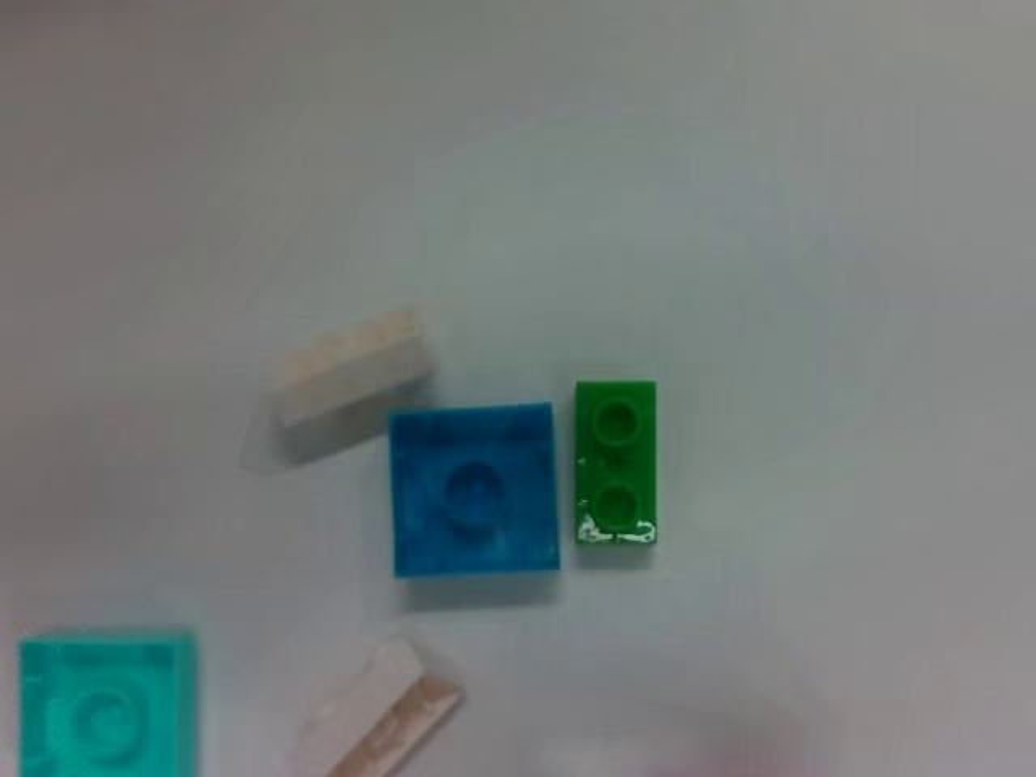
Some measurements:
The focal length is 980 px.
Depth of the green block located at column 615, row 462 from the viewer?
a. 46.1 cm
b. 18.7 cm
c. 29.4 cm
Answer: b. 18.7 cm
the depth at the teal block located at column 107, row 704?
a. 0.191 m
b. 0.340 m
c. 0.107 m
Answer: a. 0.191 m
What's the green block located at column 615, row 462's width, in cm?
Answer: 1.5 cm
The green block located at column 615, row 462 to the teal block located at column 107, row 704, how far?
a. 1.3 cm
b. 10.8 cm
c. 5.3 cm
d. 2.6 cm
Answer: b. 10.8 cm
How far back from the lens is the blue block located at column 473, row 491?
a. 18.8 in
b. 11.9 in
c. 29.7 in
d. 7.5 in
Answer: d. 7.5 in
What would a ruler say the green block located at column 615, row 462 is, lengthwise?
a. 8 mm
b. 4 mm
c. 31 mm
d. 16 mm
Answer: c. 31 mm
